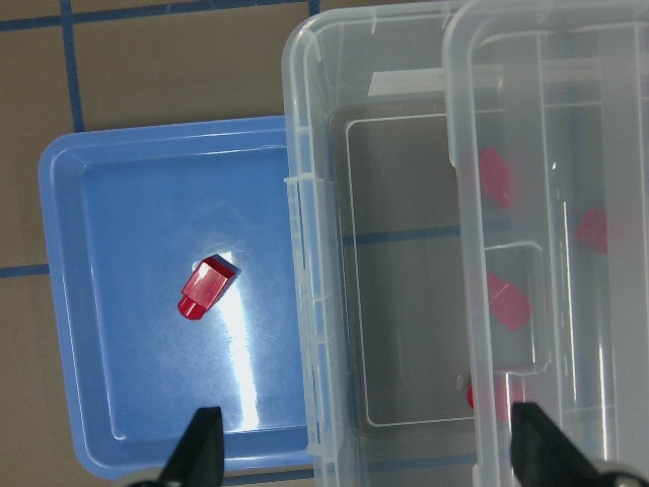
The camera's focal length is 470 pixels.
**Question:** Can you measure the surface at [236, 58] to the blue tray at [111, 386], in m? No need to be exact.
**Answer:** Roughly 0.35 m

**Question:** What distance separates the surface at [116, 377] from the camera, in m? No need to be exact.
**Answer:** Roughly 0.48 m

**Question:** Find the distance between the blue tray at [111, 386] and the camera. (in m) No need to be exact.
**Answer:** Roughly 0.48 m

